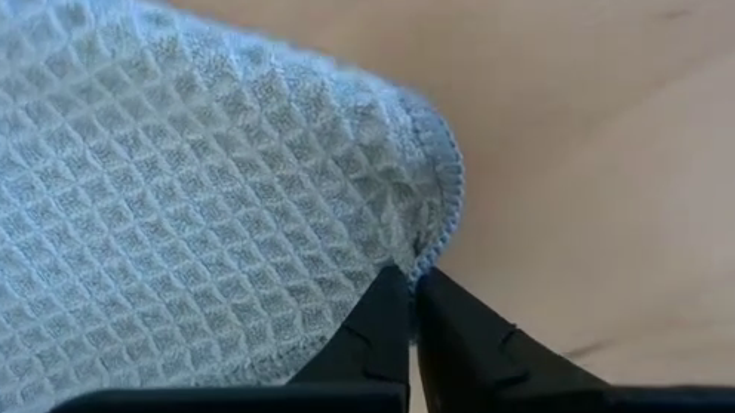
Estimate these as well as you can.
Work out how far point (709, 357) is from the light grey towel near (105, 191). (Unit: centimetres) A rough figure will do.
Approx. 15cm
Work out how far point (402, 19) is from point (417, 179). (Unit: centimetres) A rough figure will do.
Approx. 3cm
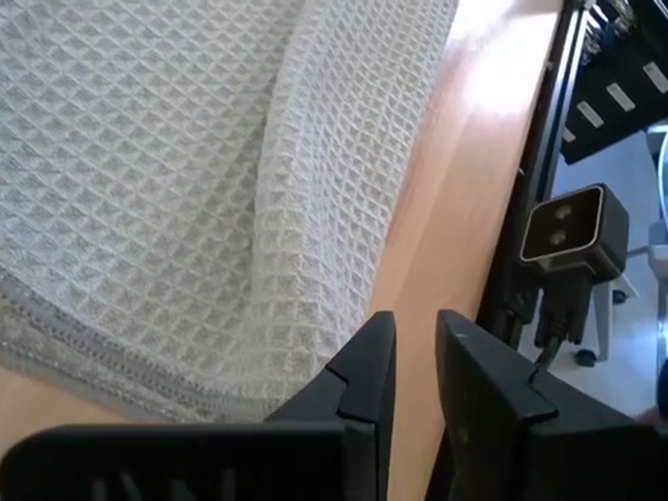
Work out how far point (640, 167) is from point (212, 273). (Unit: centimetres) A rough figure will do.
Approx. 159cm
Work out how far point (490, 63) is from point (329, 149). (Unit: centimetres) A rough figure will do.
Approx. 18cm
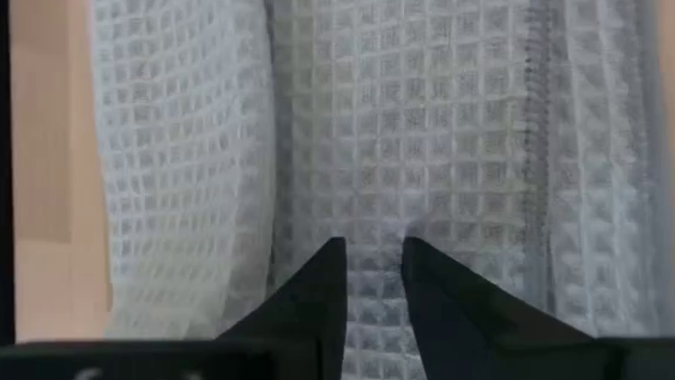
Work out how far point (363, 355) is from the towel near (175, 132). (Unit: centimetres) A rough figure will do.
Approx. 10cm
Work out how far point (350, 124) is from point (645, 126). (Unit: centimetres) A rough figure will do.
Approx. 7cm
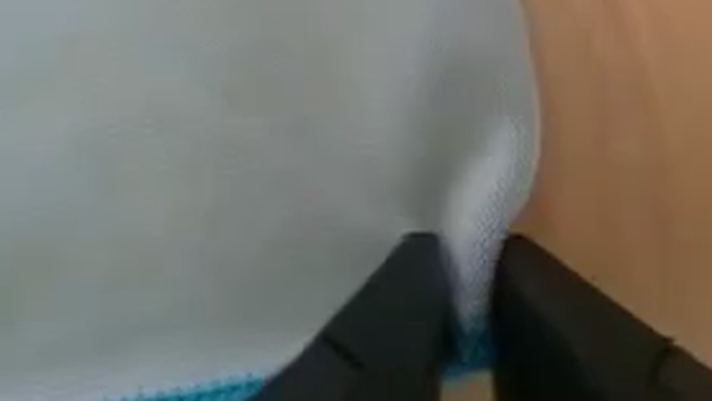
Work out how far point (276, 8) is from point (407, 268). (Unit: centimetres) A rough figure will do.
Approx. 4cm
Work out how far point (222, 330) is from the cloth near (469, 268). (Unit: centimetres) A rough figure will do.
Approx. 3cm
